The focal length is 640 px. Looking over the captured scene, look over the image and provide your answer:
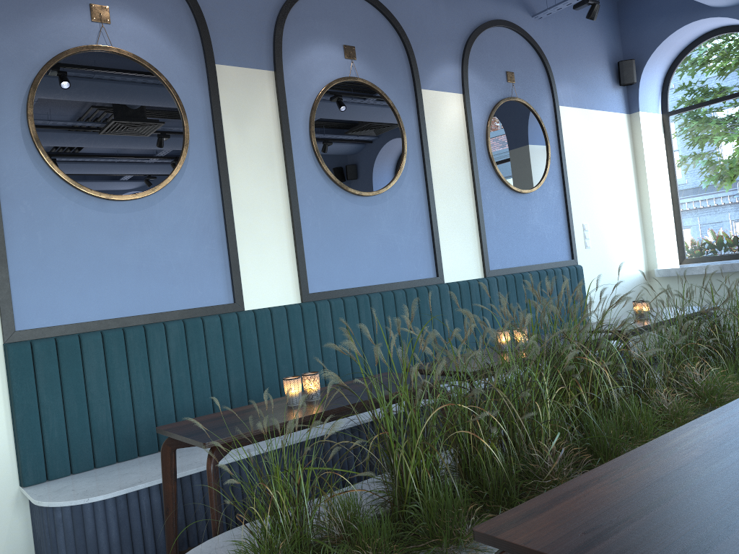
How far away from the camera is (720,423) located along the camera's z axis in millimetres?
1744

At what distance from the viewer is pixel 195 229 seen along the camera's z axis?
378 cm

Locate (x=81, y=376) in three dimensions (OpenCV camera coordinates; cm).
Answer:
(-147, 51, 327)

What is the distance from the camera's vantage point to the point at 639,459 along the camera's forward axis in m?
1.53

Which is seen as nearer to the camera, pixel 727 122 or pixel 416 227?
pixel 416 227

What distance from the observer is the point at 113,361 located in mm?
3369

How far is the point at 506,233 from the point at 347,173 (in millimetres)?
1709

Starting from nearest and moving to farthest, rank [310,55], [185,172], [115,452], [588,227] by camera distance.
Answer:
[115,452]
[185,172]
[310,55]
[588,227]

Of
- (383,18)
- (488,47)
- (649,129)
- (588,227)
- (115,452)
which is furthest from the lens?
(649,129)

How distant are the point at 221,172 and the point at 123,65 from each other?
791mm

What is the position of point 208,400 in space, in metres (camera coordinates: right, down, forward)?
(-0.93, 0.71, 3.67)

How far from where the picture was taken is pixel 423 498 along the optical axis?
5.90ft

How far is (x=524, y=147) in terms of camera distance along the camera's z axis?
5718 mm

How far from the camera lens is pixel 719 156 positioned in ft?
21.9

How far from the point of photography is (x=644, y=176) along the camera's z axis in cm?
682

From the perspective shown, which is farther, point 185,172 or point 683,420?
point 185,172

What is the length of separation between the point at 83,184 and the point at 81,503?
5.33 ft

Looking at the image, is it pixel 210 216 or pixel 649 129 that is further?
pixel 649 129

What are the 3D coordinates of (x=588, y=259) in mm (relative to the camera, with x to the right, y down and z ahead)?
(2128, -172, 6218)

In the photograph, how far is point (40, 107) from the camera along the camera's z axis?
331 centimetres

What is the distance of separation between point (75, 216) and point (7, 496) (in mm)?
1428

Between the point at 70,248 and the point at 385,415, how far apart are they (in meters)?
2.18

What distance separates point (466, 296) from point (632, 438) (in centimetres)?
267
